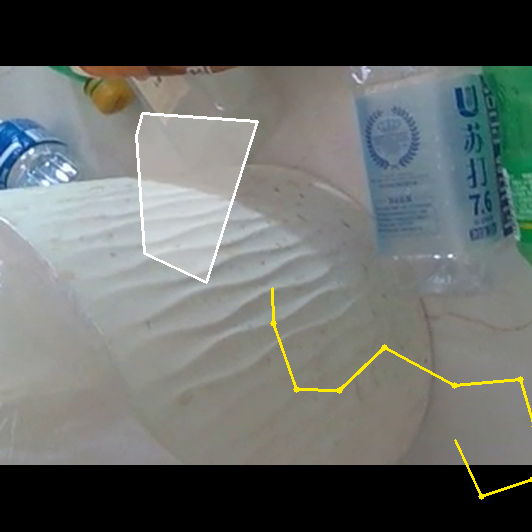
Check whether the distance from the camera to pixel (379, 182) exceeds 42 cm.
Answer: No
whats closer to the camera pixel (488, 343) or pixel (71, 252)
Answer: pixel (71, 252)
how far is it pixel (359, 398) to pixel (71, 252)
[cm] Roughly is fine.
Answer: 15
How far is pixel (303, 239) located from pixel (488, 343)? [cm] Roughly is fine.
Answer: 12
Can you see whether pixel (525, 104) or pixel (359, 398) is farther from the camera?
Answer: pixel (359, 398)
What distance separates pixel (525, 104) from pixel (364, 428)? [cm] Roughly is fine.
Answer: 16
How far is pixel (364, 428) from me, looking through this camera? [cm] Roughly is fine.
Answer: 31
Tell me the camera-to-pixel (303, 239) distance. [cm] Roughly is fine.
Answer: 32
